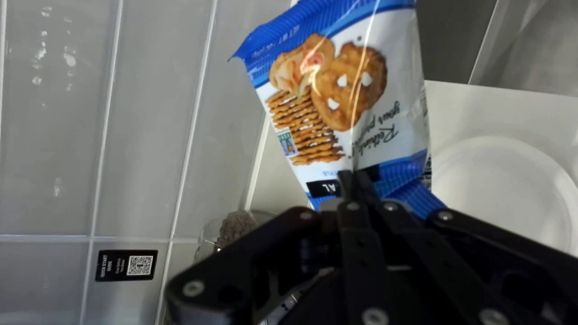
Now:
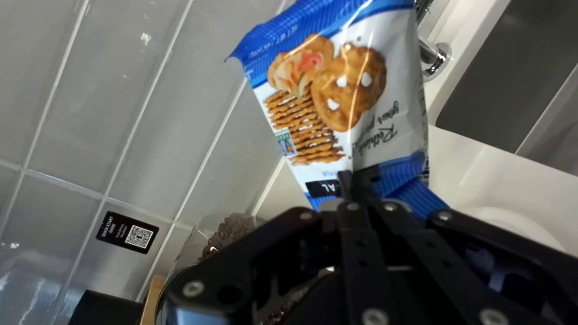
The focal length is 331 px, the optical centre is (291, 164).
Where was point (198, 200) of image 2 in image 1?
[189, 211]
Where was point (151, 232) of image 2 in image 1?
[150, 257]
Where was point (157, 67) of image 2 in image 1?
[106, 88]
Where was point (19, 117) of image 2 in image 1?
out of view
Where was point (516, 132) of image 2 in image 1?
[467, 62]
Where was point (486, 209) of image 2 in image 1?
[475, 142]
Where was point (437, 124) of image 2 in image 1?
hidden
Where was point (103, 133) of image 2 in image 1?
[69, 173]
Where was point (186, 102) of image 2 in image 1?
[148, 117]
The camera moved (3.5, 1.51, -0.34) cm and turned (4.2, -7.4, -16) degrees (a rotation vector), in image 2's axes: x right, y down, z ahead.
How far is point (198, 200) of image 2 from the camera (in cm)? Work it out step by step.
Same point in image 1: (189, 211)
Lens distortion: small
With the camera's turn undone = (189, 211) rotated by (-4.2, 7.4, 16) degrees = (221, 210)
Disparity in x = 221 - 198 = 23 px
Pixels from centre = 221 - 291 = -70 px
Depth = (focal length × move right - pixels from centre × move ahead) / disparity = (331 × 3.5 - (-70) × (-0.34)) / 23 = (1158.5 - 23.8) / 23 = 1134.7 / 23 = 49.3 cm
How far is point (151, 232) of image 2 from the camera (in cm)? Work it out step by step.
Same point in image 1: (150, 257)
Lens distortion: small
With the camera's turn undone = (150, 257) rotated by (-4.2, 7.4, 16) degrees = (173, 242)
Disparity in x = 173 - 151 = 22 px
Pixels from centre = 173 - 291 = -118 px
Depth = (focal length × move right - pixels from centre × move ahead) / disparity = (331 × 3.5 - (-118) × (-0.34)) / 22 = (1158.5 - 40.12) / 22 = 1118.38 / 22 = 50.8 cm
